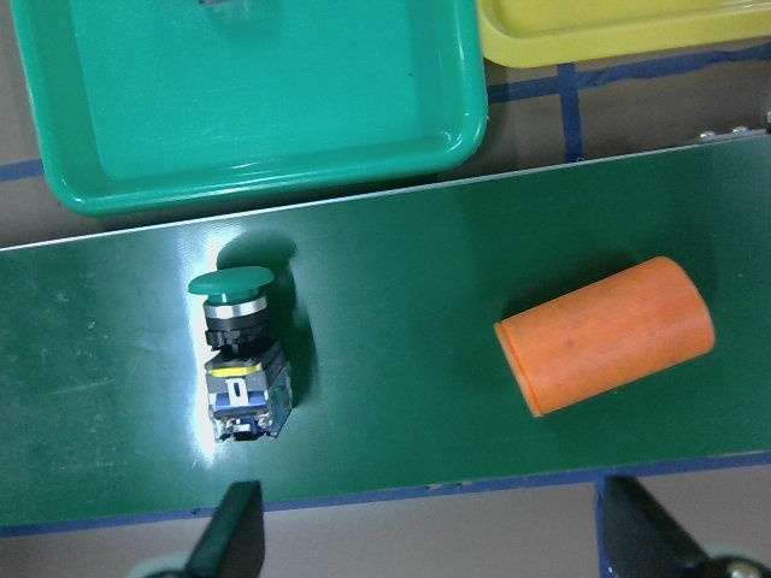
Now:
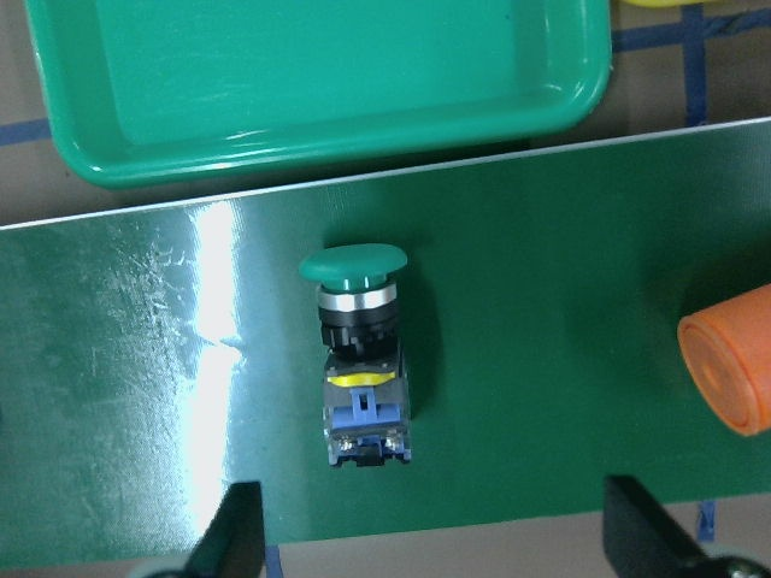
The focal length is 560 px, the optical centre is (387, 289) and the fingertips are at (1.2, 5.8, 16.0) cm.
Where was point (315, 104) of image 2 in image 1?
[256, 146]
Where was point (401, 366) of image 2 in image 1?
[273, 362]
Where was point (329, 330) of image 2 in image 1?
[209, 333]
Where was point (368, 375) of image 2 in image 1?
[237, 368]
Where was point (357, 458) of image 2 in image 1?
[236, 434]
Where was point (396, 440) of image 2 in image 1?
[266, 420]
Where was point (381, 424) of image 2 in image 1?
[250, 407]
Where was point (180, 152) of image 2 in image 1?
[146, 187]
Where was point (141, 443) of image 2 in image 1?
[81, 426]
